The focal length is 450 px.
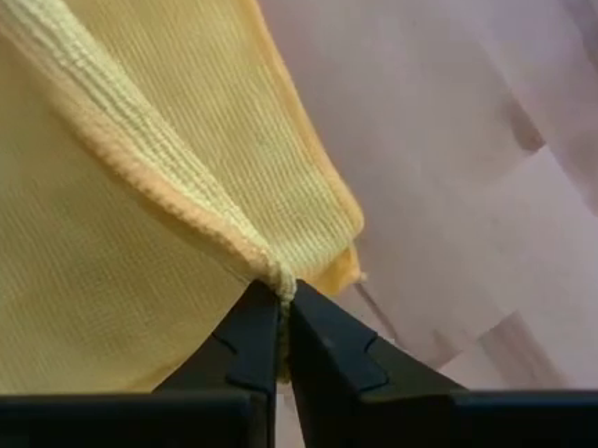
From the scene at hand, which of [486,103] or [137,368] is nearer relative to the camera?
[137,368]

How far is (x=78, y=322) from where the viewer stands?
13.2 centimetres

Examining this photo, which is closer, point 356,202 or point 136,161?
point 136,161

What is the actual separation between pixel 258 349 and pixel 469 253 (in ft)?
0.392

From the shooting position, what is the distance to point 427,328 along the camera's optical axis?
0.167 m

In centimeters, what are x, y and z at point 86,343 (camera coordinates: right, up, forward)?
(-6.6, -3.7, 13.2)

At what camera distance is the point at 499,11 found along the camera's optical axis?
16.7 centimetres

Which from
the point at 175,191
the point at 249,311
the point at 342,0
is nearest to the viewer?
the point at 249,311

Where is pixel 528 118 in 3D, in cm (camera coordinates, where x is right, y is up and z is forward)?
(8.2, 3.8, 17.1)

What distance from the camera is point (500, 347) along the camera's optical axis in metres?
0.173

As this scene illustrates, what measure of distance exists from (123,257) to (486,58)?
143 millimetres

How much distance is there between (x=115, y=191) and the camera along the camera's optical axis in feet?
0.433

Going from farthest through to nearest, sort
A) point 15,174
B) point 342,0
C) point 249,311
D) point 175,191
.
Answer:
point 342,0 → point 15,174 → point 175,191 → point 249,311

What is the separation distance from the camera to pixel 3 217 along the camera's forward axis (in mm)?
126

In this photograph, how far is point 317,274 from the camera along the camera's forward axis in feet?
0.492

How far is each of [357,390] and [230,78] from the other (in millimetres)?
110

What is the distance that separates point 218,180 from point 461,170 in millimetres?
87

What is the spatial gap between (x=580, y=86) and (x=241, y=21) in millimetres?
125

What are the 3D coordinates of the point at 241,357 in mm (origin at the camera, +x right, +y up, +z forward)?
(-9, -20, 67)

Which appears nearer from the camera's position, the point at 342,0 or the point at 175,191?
the point at 175,191

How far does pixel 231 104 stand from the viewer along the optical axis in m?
0.142

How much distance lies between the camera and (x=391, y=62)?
0.527 ft

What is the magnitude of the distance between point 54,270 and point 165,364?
45 mm
